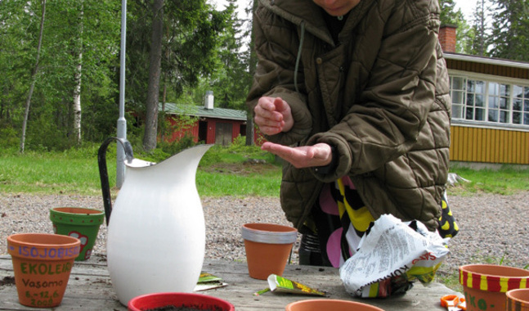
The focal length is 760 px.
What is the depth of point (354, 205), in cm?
216.4
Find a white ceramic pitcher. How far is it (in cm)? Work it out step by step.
Position in the image: (155, 224)
Endpoints: (150, 291), (160, 162)
Size in pixels = sqrt((160 - 150)^2 + (291 - 162)^2) = 129 px
Actual size ≈ 26.0 cm
Distance from the camera = focal length * actual size / size in pixels = 760 * 26.0 / 129 = 153.2 cm
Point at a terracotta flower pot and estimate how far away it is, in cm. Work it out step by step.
Position in the image: (42, 266)
Endpoints: (38, 306), (44, 234)
Size in pixels = sqrt((44 - 38)^2 + (306 - 234)^2) = 72 px
Actual size ≈ 14.2 cm
Distance from the camera = focal length * actual size / size in pixels = 760 * 14.2 / 72 = 149.9 cm
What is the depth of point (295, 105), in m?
1.99
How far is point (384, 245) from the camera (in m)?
1.68
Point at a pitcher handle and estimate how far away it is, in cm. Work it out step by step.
Position in the image: (105, 172)
Endpoints: (106, 224), (115, 137)
Size in pixels = sqrt((115 - 106)^2 + (224 - 137)^2) = 87 px
Actual size ≈ 19.2 cm
Distance from the camera = focal length * actual size / size in pixels = 760 * 19.2 / 87 = 167.7 cm
